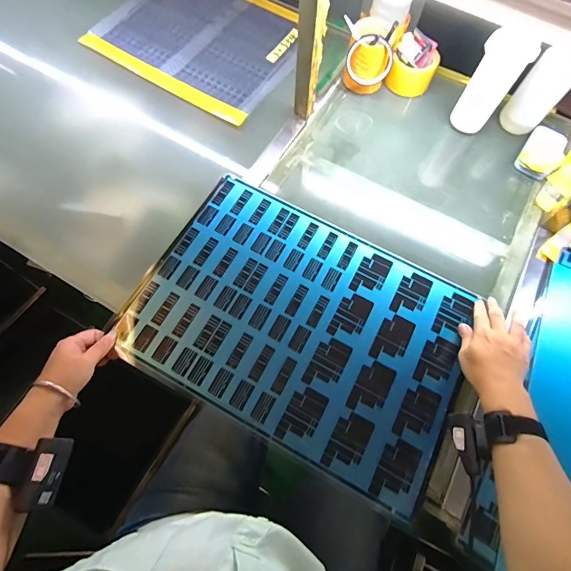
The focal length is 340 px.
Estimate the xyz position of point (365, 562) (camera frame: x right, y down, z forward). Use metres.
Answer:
(0.116, 0.398, 0.505)

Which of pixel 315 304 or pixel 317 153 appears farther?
pixel 317 153

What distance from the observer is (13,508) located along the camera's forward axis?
36.4cm

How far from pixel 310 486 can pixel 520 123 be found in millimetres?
759

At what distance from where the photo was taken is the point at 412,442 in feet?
1.573

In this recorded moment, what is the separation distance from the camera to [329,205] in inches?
24.23

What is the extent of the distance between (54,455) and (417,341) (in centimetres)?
48.3

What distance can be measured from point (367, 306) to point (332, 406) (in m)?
0.159

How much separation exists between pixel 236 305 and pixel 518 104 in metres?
0.638

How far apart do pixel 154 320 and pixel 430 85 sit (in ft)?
2.298

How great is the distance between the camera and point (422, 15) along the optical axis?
2.045 feet

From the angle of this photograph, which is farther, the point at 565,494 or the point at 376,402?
the point at 376,402

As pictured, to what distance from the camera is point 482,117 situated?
2.057 ft

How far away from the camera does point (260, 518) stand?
40.8cm

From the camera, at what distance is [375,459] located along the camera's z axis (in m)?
0.473

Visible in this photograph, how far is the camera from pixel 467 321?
0.535 m

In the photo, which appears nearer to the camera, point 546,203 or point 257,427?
point 257,427

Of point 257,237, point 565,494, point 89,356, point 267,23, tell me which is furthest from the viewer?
point 267,23

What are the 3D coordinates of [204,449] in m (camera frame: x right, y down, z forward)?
(-0.128, 0.259, 0.559)

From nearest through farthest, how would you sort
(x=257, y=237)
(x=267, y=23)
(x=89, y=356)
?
1. (x=89, y=356)
2. (x=257, y=237)
3. (x=267, y=23)

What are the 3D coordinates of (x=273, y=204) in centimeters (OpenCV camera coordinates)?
(-2.1, -14.3, 59.9)

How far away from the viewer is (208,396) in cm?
49.4

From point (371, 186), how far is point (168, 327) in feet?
1.404
